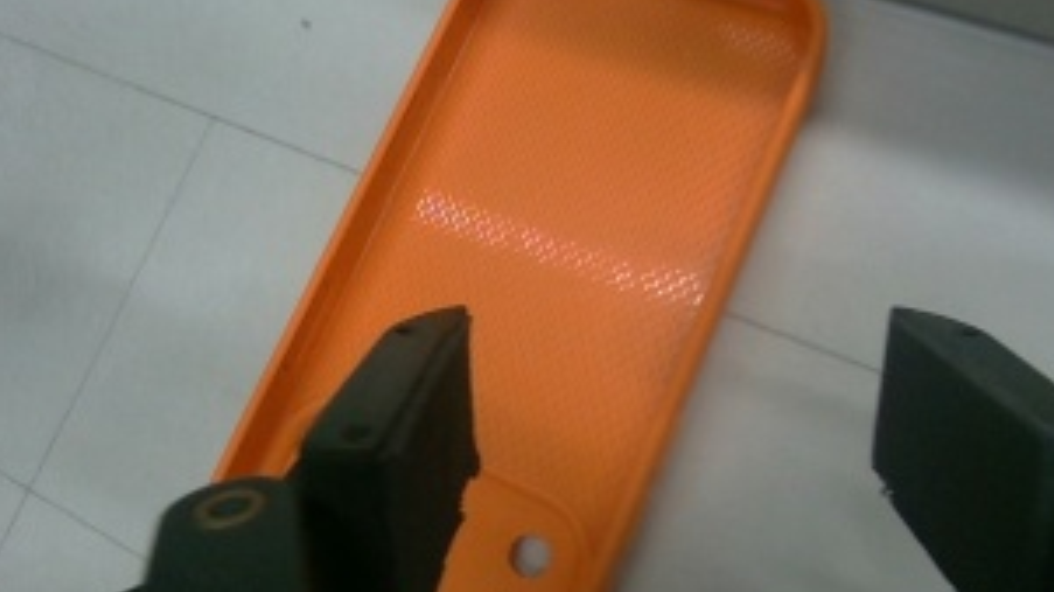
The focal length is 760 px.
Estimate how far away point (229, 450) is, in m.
0.146
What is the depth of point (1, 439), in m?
0.169
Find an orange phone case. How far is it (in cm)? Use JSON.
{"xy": [562, 197], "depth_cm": 15.0}
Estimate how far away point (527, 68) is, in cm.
15.6
